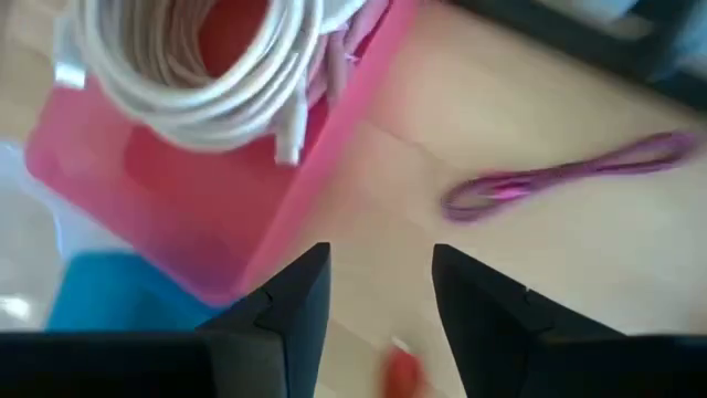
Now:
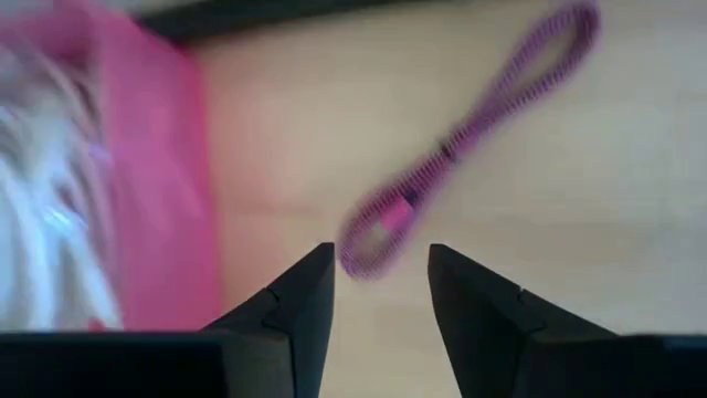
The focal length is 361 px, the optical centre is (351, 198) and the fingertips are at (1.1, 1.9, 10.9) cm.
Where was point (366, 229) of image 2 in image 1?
[473, 192]
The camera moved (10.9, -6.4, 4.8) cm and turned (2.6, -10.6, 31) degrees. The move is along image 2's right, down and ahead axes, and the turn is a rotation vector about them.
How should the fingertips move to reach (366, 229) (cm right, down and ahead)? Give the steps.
Match in image 1: (473, 192)
Lens distortion: small
With the camera's turn undone = (473, 192) rotated by (-2.6, 10.6, -31) degrees = (531, 122)
Parallax in x = 531 − 366 = 165 px
Pixels from centre = 531 − 351 = 180 px
Depth = (focal length × move right − pixels from centre × move ahead) ÷ parallax = (361 × 10.9 − 180 × 4.8) ÷ 165 = (3934.9 − 864) ÷ 165 = 3070.9 ÷ 165 = 18.6 cm
Right of the camera = (x − centre x) × depth ÷ focal length = (366 − 351) × 18.6 ÷ 361 = 0.8 cm
Down from the camera = (y − centre y) × depth ÷ focal length = (229 − 198) × 18.6 ÷ 361 = 1.6 cm
Offset = (right, down, depth) − fingertips = (0.8, 1.6, 18.6) − (1.1, 1.9, 10.9) = (-0.3, -0.3, 7.7) cm
Between the fingers? no
